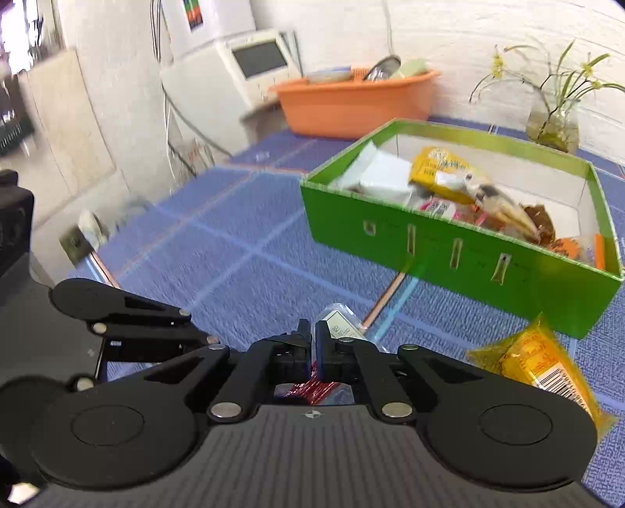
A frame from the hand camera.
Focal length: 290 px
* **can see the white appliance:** true
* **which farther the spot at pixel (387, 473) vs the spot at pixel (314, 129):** the spot at pixel (314, 129)
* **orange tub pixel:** (352, 106)
